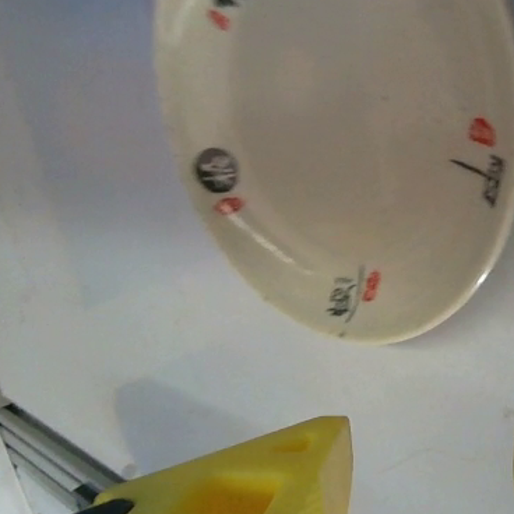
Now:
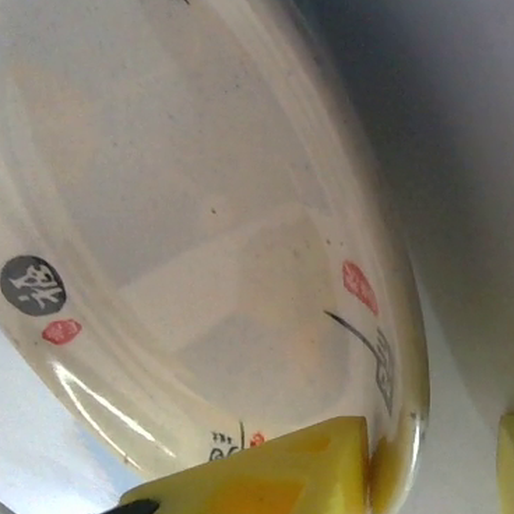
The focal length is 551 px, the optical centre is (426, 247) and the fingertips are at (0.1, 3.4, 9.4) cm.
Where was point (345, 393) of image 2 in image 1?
[451, 219]
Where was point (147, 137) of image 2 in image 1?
[345, 53]
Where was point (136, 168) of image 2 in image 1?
[331, 74]
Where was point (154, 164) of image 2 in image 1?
[346, 71]
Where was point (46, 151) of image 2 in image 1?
[262, 67]
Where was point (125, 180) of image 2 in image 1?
[320, 83]
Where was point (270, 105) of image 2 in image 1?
[445, 25]
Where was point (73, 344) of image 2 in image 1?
[235, 215]
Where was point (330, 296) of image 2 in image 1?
[454, 148]
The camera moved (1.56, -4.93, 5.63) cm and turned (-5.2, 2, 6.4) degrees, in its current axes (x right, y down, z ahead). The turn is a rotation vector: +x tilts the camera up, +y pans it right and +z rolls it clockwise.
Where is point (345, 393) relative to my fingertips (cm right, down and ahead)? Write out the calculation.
In image 1: (451, 219)
Lens distortion: small
With the camera's turn undone = (451, 219) rotated by (5.2, -2, -6.4) degrees = (426, 167)
Parallax in y = 167 − 393 = -226 px
Pixels from centre = 167 − 247 = -80 px
Depth = (focal length × move down − pixels from centre × move ahead) / parallax = (551 × (-4.93) − (-80) × 5.63) / (-226) = (-2716.43 − (-450.4)) / (-226) = -2266.03 / (-226) = 10.0 cm
Right of the camera = (x − centre x) × depth / focal length = (345 − 426) × 10.0 / 551 = -1.5 cm
Down from the camera = (y − centre y) × depth / focal length = (393 − 247) × 10.0 / 551 = 2.6 cm
From the fingertips = (right, down, depth) − fingertips = (-1.5, 2.6, 10.0) − (0.1, 3.4, 9.4) = (-1.6, -0.8, 0.6) cm
Would the fingertips close on that exact spot? maybe
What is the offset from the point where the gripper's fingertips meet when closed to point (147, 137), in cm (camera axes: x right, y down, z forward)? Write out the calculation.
In image 1: (345, 53)
Lens distortion: small
With the camera's turn undone = (345, 53) rotated by (5.2, -2, -6.4) degrees = (297, 5)
Parallax in x = 297 − 147 = 150 px
Pixels from centre = 297 − 426 = -129 px
Depth = (focal length × move right − pixels from centre × move ahead) / parallax = (551 × 1.56 − (-129) × 5.63) / 150 = (859.56 − (-726.27)) / 150 = 1585.83 / 150 = 10.6 cm
Right of the camera = (x − centre x) × depth / focal length = (147 − 426) × 10.6 / 551 = -5.4 cm
Down from the camera = (y − centre y) × depth / focal length = (137 − 247) × 10.6 / 551 = -2.1 cm
From the fingertips = (right, down, depth) − fingertips = (-5.4, -2.1, 10.6) − (0.1, 3.4, 9.4) = (-5.5, -5.5, 1.2) cm
Would the fingertips close on that exact spot? no
